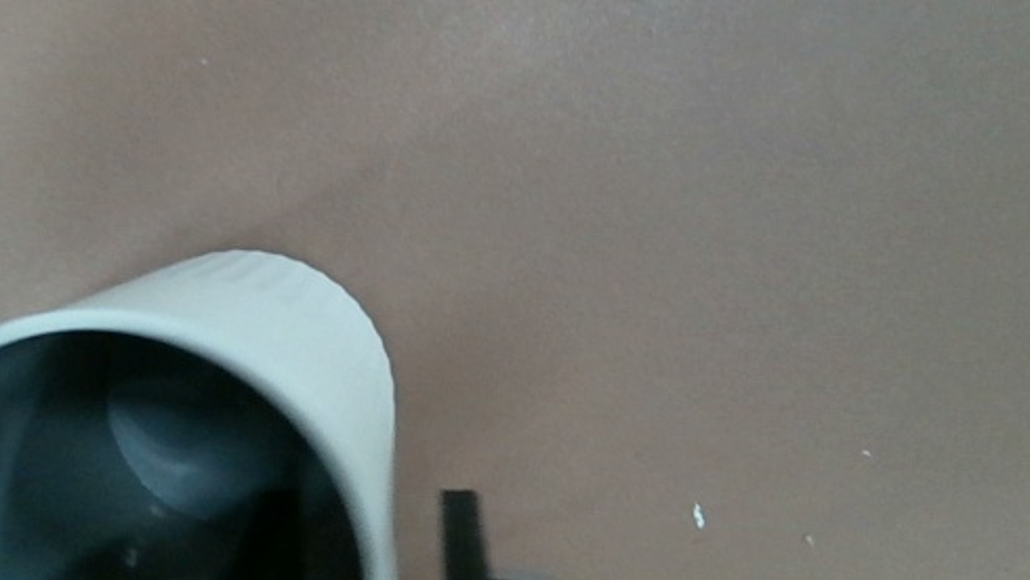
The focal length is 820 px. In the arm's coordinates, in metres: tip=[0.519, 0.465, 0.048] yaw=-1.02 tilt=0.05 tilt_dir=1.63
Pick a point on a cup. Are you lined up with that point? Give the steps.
Cup: pixel (133, 480)
Spot straight below the gripper: (367, 534)
Offset right in the image: about -0.062 m
Offset up in the image: about -0.004 m
Image right, in the arm's axes = (cos(yaw), sin(yaw)) = (cos(-1.02), sin(-1.02)) = (0.523, -0.852)
Image up, in the arm's axes = (-sin(yaw), cos(yaw)) = (0.852, 0.523)
Move = offset right * image right + offset up * image up = -0.062 * (0.523, -0.852) + (-0.004) * (0.852, 0.523) = (-0.036, 0.051) m
Goal = tip + move = (0.519, 0.465) + (-0.036, 0.051) = (0.483, 0.516) m
Distance to move = sqrt((-0.036)^2 + 0.051^2) = 0.062 m
Lined up (within 0.02 m)? 0.062 >= 0.02, so no
